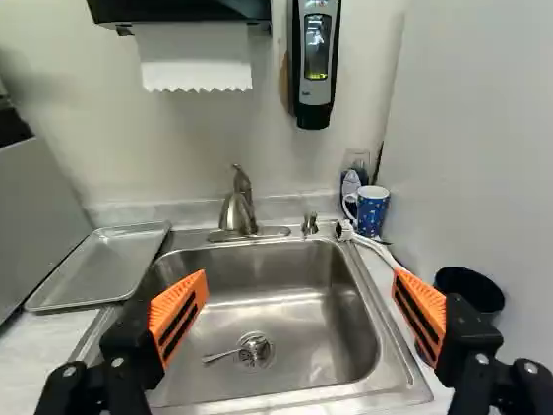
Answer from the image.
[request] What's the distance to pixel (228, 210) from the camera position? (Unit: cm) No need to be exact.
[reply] About 49 cm from the camera.
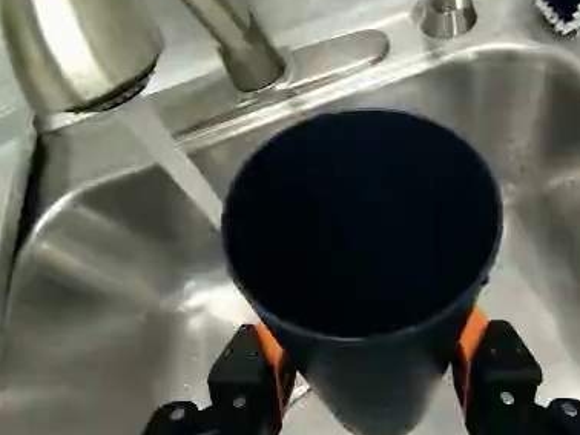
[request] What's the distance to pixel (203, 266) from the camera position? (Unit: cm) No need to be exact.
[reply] About 51 cm from the camera.
